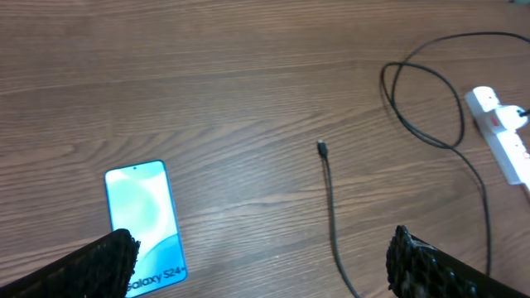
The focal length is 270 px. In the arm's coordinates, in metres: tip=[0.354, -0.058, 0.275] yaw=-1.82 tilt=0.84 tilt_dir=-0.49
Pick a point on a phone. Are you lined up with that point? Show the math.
Phone: at (142, 211)
Going straight down, the gripper lands at: (207, 246)
Error right in the picture ≈ -0.086 m
Error up in the picture ≈ 0.041 m
Picture right, in the arm's axes = (cos(yaw), sin(yaw)) = (cos(-1.82), sin(-1.82)) = (-0.247, -0.969)
Picture up, in the arm's axes = (-sin(yaw), cos(yaw)) = (0.969, -0.247)
Move = error right × picture right + error up × picture up = -0.086 × (-0.247, -0.969) + 0.041 × (0.969, -0.247) = (0.061, 0.073) m
Goal = tip + move = (0.354, -0.058) + (0.061, 0.073) = (0.415, 0.015) m
Distance to move = √(0.061² + 0.073²) = 0.095 m
Lined up (within 0.02 m)? 0.095 ≥ 0.02, so no
